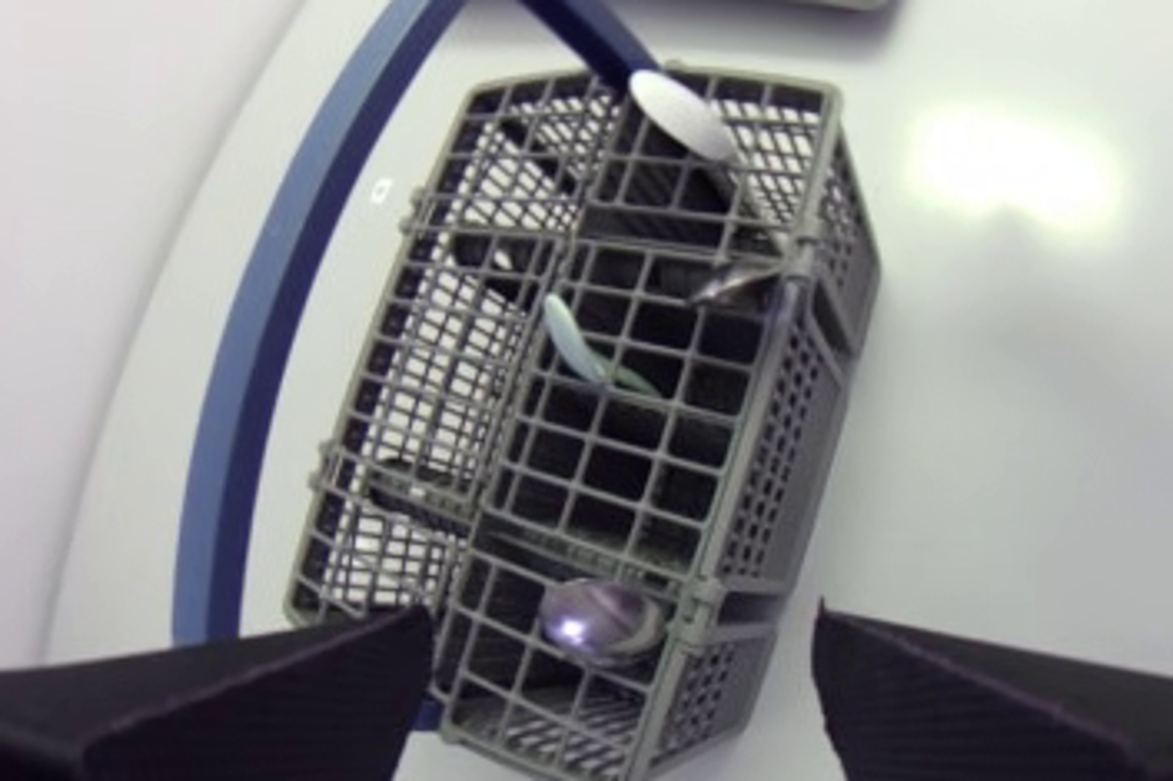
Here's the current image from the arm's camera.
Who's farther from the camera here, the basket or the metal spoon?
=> basket
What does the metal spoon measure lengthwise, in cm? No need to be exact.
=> 3
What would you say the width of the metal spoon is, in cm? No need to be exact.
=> 2
